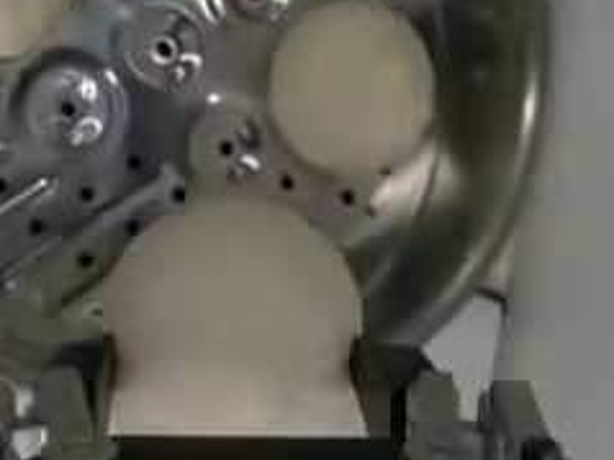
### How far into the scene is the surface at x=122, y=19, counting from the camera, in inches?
14 inches

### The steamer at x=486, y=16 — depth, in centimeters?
37 centimeters

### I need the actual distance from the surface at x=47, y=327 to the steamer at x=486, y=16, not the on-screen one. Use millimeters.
226 millimeters

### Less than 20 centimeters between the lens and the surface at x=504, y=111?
no

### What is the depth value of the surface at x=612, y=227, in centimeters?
56 centimeters

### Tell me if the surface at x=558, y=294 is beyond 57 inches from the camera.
no

